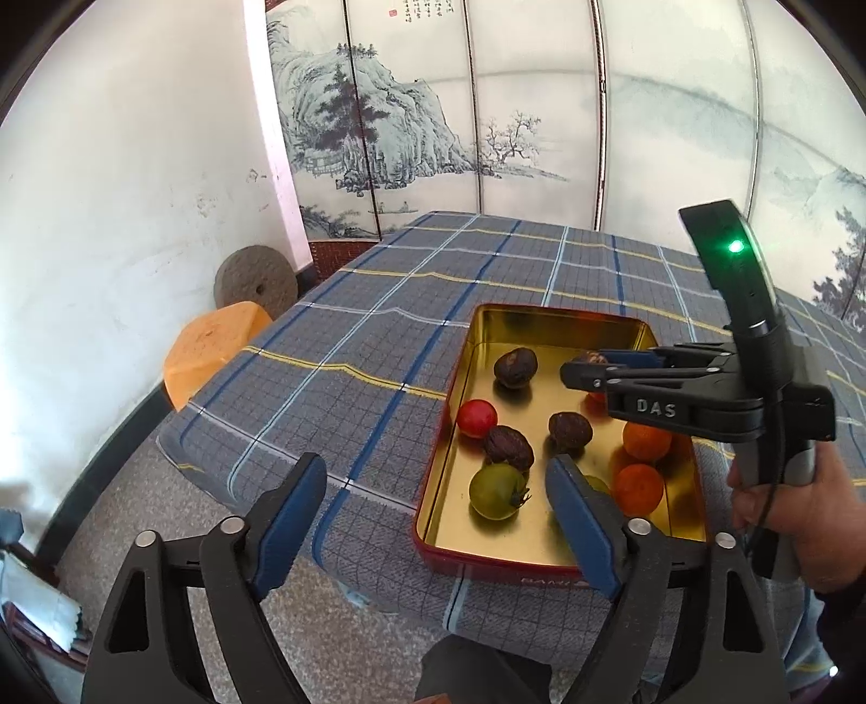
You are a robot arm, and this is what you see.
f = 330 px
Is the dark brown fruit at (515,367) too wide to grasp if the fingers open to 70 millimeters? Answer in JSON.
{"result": false}
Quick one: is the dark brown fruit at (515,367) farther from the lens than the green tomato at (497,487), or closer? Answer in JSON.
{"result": "farther"}
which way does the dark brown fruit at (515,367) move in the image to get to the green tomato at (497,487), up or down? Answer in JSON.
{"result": "down"}
